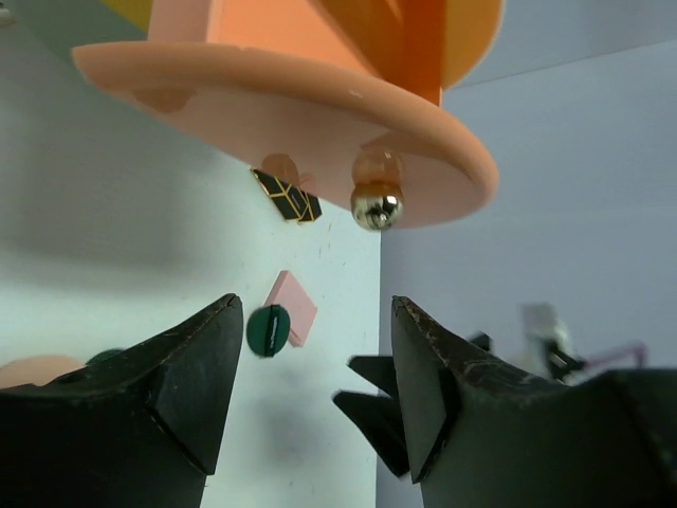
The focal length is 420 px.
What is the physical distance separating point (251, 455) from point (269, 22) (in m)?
0.373

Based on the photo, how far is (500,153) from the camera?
674 millimetres

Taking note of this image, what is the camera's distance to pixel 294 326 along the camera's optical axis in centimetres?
45.3

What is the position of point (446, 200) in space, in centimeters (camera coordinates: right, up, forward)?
(5.4, 2.7, 19.2)

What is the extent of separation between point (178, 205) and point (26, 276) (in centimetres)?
12.2

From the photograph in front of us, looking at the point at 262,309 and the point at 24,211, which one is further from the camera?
the point at 262,309

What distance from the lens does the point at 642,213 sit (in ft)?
1.874

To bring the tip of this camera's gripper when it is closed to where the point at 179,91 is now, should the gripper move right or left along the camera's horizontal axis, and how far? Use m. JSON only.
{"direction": "left", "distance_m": 0.033}

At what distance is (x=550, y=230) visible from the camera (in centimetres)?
62.4

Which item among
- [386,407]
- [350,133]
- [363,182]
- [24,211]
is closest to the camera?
[350,133]

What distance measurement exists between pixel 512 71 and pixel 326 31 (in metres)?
0.599

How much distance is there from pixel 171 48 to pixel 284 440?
425 millimetres

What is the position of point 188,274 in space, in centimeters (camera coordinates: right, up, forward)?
(-11.7, -1.4, 34.3)

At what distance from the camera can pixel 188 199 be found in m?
0.346

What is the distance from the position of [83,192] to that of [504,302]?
0.582m

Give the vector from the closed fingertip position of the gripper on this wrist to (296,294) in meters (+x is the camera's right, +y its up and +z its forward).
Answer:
(-0.032, -0.024, 0.312)

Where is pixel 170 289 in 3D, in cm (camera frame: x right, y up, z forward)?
(-12.6, -2.5, 32.6)

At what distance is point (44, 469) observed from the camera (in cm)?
5.3

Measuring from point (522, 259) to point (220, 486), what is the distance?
51.9cm

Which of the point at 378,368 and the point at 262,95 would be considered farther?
the point at 378,368

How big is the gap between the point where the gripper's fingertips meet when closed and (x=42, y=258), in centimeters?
19.5

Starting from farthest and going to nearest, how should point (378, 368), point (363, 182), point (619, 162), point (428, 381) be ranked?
point (619, 162) > point (378, 368) > point (363, 182) > point (428, 381)

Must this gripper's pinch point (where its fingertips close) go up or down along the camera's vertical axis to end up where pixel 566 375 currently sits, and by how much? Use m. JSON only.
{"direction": "down", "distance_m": 0.063}

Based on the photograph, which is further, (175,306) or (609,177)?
(609,177)

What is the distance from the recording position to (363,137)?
4.94 inches

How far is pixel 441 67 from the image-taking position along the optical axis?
0.252 metres

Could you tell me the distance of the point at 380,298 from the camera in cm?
73.2
